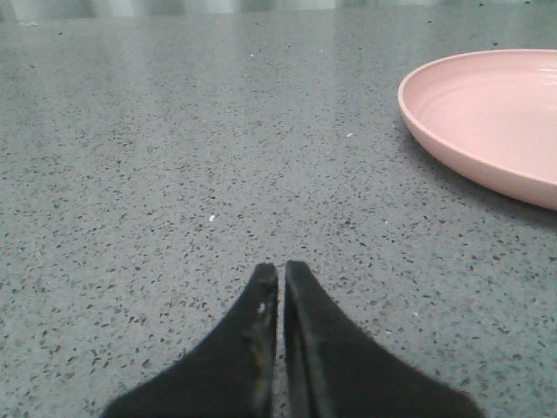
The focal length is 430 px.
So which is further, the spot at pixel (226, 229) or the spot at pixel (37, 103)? the spot at pixel (37, 103)
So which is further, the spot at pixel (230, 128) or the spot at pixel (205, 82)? the spot at pixel (205, 82)
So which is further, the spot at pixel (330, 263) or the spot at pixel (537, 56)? the spot at pixel (537, 56)
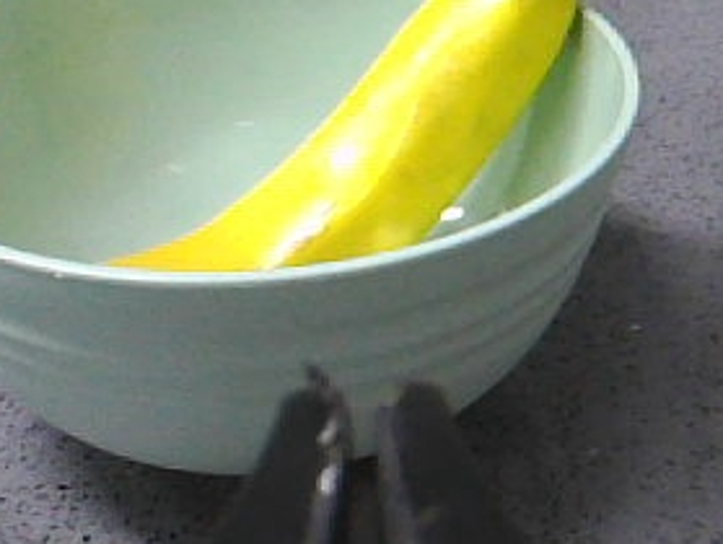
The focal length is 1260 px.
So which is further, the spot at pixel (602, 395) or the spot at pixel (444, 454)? the spot at pixel (602, 395)
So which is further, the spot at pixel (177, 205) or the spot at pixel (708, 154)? the spot at pixel (708, 154)
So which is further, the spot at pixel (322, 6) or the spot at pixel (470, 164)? the spot at pixel (322, 6)
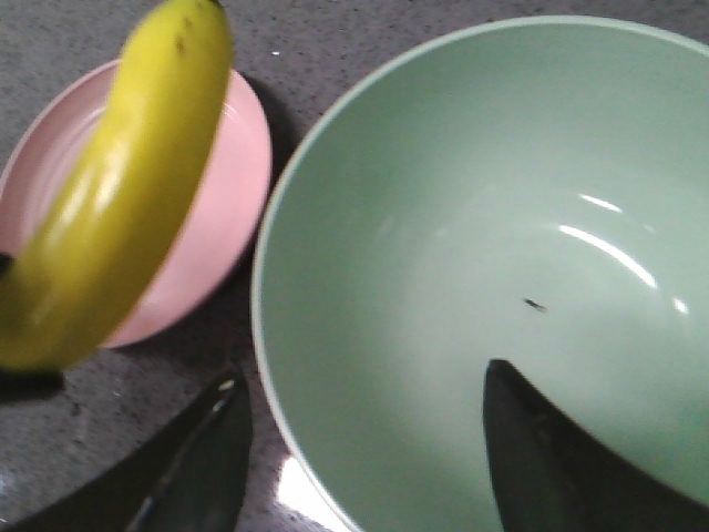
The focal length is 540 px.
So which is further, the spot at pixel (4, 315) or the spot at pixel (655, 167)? the spot at pixel (655, 167)
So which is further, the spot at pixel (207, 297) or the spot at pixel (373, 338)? the spot at pixel (207, 297)
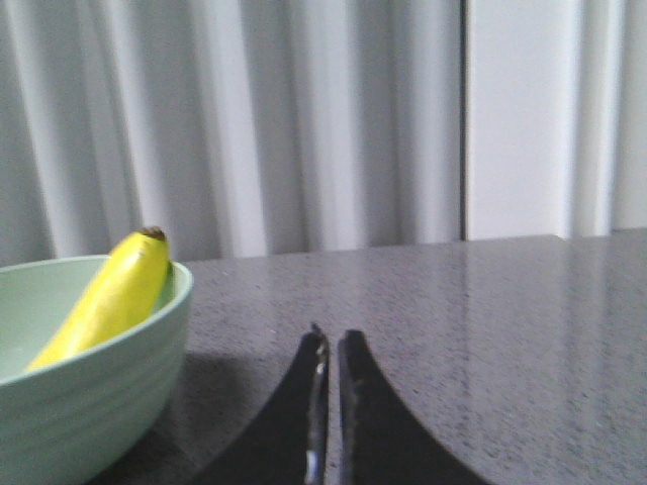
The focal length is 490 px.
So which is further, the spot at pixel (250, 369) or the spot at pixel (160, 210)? the spot at pixel (160, 210)
